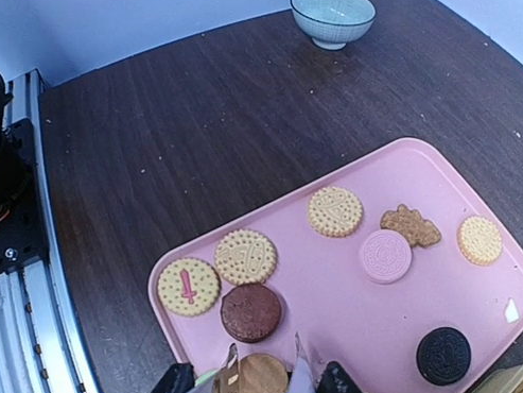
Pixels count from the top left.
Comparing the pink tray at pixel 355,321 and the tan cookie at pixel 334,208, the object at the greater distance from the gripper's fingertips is the tan cookie.
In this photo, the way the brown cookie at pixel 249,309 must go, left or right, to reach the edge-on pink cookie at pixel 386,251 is right.
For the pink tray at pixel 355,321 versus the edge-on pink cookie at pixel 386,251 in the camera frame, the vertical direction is down.
